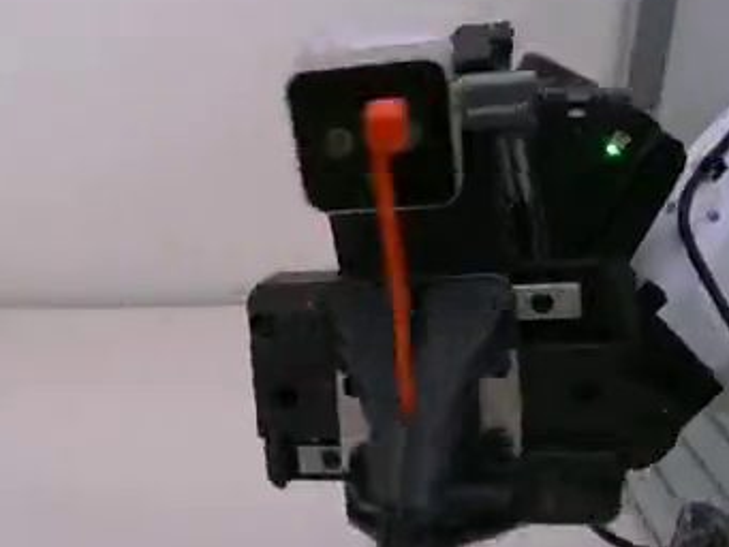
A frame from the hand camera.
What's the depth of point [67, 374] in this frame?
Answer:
33.9 in
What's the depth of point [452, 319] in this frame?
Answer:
8.0 in
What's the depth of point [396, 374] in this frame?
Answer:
7.3 in
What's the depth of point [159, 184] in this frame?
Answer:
37.1 in
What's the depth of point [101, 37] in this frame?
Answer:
34.0 in
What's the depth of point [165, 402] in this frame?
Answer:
32.4 in
